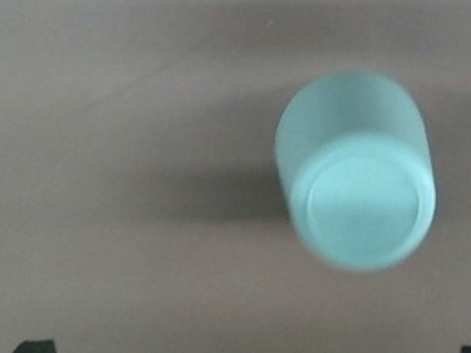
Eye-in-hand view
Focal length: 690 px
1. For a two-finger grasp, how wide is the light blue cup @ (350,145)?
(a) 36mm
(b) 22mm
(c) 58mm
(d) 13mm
(c)
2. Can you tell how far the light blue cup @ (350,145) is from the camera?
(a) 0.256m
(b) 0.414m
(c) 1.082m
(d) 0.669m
(a)
